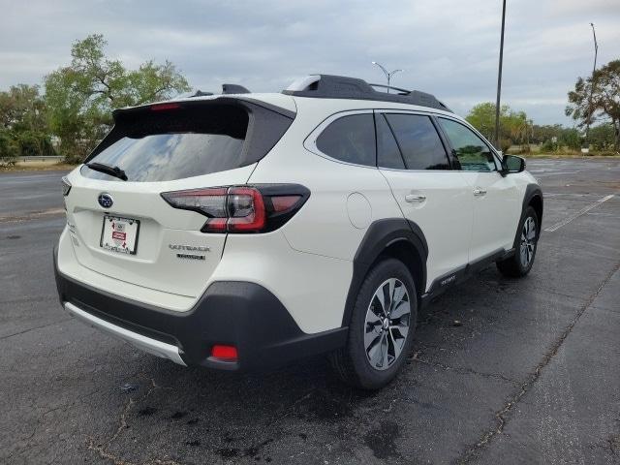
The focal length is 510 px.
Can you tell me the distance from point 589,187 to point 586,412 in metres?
16.1

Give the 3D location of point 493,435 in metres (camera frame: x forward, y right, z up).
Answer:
(2.56, 0.92, -1.02)

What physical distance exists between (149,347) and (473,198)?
2646 millimetres

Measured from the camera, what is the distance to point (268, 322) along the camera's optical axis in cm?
227

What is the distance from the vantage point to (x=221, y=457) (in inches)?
94.6

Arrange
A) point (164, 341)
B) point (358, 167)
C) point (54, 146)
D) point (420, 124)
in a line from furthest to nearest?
point (54, 146), point (420, 124), point (358, 167), point (164, 341)

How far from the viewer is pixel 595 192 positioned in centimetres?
1505

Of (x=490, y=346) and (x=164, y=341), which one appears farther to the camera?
(x=490, y=346)

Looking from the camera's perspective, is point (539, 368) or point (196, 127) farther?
point (539, 368)

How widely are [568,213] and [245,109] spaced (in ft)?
31.9

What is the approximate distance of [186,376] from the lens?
325cm

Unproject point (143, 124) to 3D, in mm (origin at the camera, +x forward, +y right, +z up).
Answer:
(3002, -979, 637)

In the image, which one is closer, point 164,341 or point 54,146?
point 164,341

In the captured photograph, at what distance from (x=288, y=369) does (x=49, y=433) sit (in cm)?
140

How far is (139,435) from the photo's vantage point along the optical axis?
2596 mm

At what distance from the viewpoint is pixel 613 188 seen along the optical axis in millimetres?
16266

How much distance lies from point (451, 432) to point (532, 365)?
3.55 feet

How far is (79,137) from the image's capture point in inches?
1722

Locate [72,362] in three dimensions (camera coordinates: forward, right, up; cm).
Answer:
(346, -161, -88)

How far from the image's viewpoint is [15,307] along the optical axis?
4.59 m

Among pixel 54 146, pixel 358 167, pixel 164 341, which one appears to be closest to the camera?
pixel 164 341

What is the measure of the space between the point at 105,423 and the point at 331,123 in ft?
6.62

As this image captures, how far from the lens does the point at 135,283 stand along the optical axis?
2.59 m
